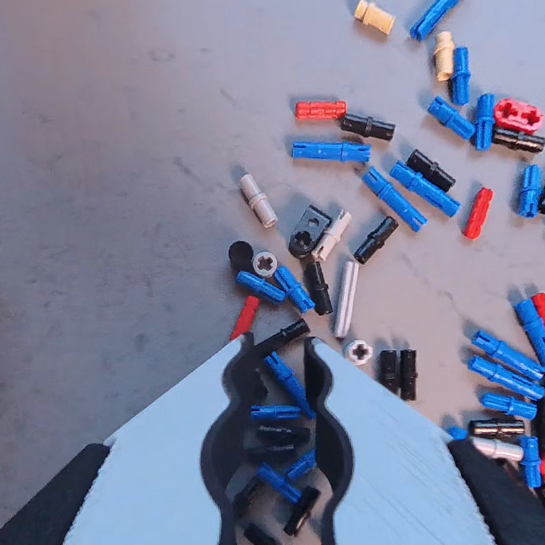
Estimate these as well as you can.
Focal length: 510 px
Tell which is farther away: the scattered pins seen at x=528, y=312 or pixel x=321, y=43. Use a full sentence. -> Ranking the scattered pins seen at x=528, y=312 and pixel x=321, y=43 by depth, the farther comes out as pixel x=321, y=43.
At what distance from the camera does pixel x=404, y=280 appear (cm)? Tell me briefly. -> The camera is separated from pixel x=404, y=280 by 16.3 cm.
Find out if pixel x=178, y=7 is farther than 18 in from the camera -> no
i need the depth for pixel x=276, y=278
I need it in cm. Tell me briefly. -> Looking through the camera, pixel x=276, y=278 is about 16.0 cm away.
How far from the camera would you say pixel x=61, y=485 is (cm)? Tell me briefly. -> Pixel x=61, y=485 lies at roughly 8.0 cm from the camera.
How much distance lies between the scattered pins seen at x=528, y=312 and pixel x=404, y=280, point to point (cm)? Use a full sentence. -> Taking depth into account, the scattered pins seen at x=528, y=312 and pixel x=404, y=280 are 3.9 cm apart.
